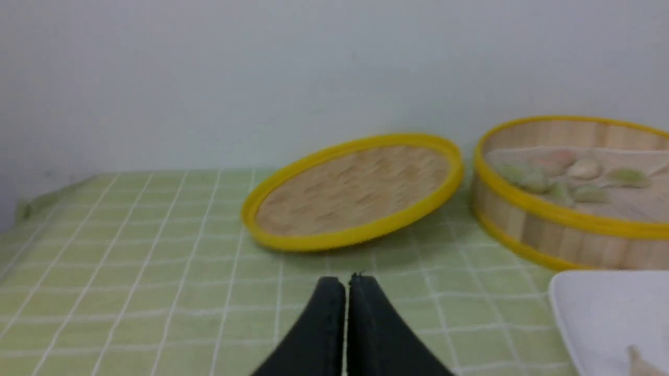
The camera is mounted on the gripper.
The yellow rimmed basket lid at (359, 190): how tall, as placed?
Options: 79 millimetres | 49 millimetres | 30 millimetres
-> 79 millimetres
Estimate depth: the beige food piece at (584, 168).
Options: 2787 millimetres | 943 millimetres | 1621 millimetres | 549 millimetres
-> 549 millimetres
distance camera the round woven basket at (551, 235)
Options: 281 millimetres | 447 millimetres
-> 447 millimetres
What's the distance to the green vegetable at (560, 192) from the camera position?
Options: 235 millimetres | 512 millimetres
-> 512 millimetres
